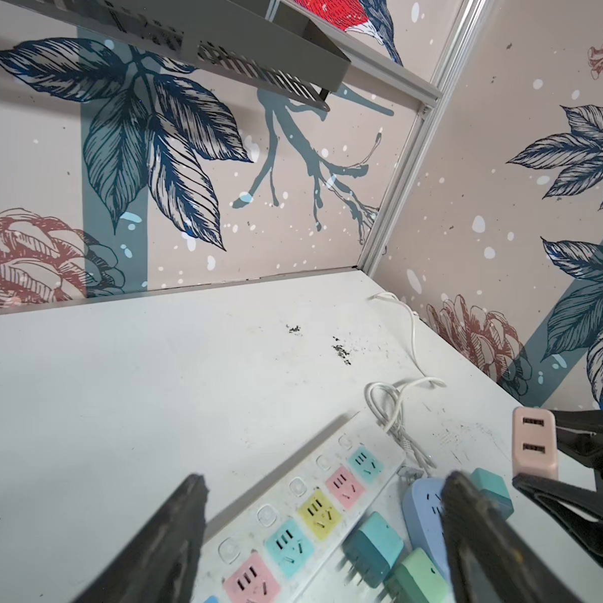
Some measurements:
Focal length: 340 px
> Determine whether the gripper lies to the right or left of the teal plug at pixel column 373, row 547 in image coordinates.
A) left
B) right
A) left
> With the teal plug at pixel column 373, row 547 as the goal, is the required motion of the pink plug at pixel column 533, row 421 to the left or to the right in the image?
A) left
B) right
A) left
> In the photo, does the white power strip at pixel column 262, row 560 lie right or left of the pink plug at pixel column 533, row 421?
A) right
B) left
B) left
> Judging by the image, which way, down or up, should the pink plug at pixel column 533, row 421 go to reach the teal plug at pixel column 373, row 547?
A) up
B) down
B) down
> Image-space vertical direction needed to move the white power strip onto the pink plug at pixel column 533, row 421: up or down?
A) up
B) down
A) up
